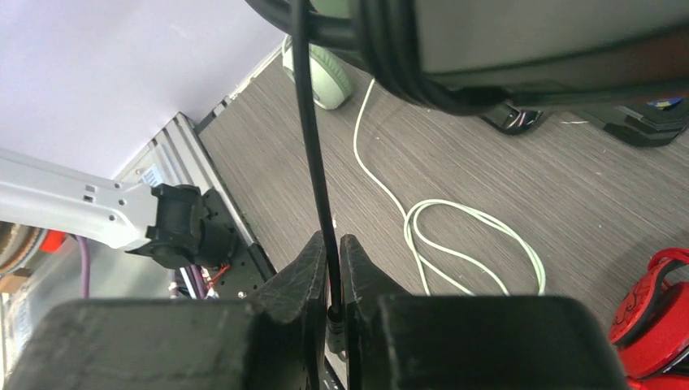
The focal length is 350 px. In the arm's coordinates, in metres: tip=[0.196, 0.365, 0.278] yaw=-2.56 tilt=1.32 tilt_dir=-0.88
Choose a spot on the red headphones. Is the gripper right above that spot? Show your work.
Red headphones: at (649, 329)
Where the gripper would land: (439, 309)
Offset right in the picture ≈ 0.150 m
Offset up in the picture ≈ -0.029 m
Picture right, in the arm's axes = (cos(yaw), sin(yaw)) = (cos(-2.56), sin(-2.56)) = (-0.836, -0.549)
Picture up, in the arm's axes = (-sin(yaw), cos(yaw)) = (0.549, -0.836)
Move = offset right * picture right + offset up * picture up = 0.150 * (-0.836, -0.549) + (-0.029) * (0.549, -0.836) = (-0.141, -0.058) m
Target = tip + move = (0.196, 0.365) + (-0.141, -0.058) = (0.055, 0.307) m
Length of the move = sqrt((-0.141)^2 + (-0.058)^2) = 0.152 m
Lined up (within 0.02 m)? 0.152 >= 0.02, so no
